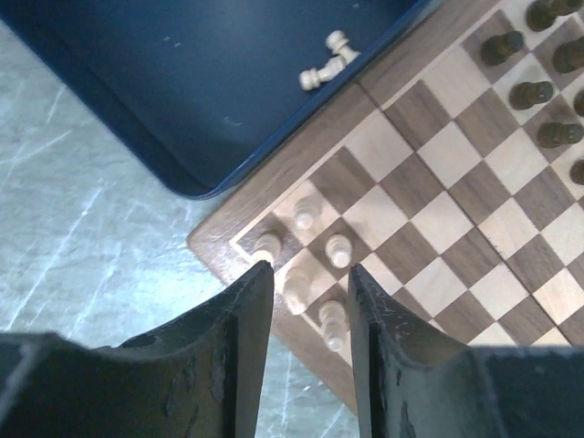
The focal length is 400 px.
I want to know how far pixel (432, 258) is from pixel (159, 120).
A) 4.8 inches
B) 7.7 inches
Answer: B) 7.7 inches
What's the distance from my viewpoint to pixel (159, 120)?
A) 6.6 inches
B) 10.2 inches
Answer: B) 10.2 inches
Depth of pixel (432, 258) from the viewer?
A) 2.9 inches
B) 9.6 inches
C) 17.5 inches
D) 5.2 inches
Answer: B) 9.6 inches
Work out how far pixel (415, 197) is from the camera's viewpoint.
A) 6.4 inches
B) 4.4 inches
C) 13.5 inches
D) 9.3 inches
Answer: D) 9.3 inches
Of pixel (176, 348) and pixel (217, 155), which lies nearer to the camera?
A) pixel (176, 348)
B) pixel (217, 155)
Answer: A) pixel (176, 348)
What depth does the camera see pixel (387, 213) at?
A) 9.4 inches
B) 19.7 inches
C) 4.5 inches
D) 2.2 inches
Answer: A) 9.4 inches
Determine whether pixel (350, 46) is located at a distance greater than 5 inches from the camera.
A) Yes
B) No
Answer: A) Yes
